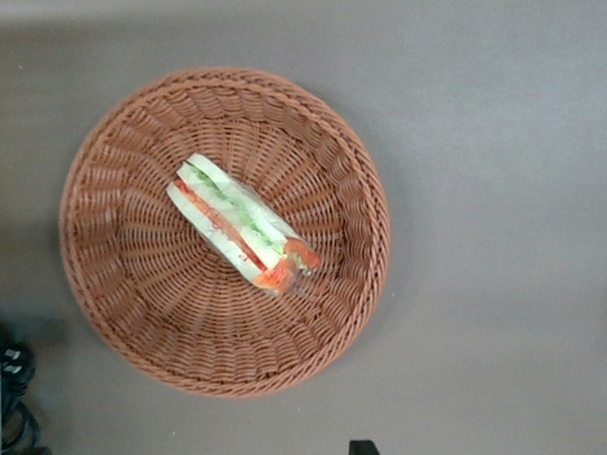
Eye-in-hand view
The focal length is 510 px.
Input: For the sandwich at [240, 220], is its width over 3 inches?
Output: no
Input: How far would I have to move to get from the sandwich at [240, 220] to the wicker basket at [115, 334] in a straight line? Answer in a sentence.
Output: Measured in 3D, the distance from the sandwich at [240, 220] to the wicker basket at [115, 334] is 7.0 inches.
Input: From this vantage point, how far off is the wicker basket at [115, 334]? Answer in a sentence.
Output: Looking through the camera, the wicker basket at [115, 334] is about 18.7 inches away.
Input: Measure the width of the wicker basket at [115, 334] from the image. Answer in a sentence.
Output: For the wicker basket at [115, 334], the width is 11.5 inches.
